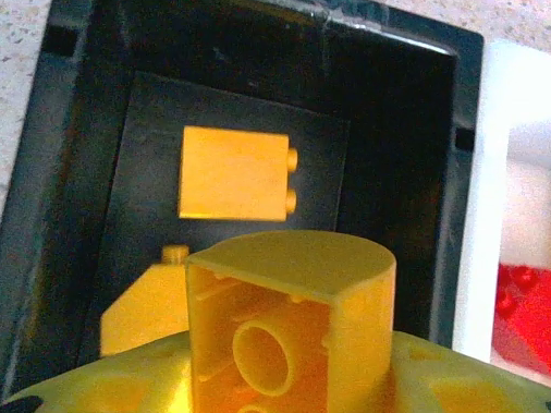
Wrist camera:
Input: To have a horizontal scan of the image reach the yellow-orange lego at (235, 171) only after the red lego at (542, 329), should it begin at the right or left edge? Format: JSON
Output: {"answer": "right"}
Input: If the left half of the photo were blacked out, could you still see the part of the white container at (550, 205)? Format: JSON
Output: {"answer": "yes"}
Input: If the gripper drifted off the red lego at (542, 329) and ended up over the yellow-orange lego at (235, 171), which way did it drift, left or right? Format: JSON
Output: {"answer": "left"}
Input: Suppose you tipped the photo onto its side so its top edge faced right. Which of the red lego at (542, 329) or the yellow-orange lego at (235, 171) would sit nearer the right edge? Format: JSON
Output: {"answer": "the yellow-orange lego"}
